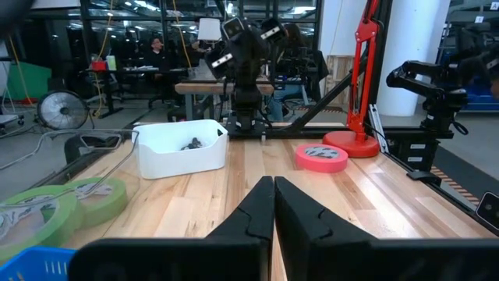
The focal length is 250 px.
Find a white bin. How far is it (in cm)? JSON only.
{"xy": [165, 161], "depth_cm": 50.9}
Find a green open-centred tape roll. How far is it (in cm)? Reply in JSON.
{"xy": [58, 214], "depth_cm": 32.8}
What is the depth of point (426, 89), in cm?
76.9
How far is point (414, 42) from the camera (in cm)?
388.8
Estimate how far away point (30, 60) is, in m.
4.197
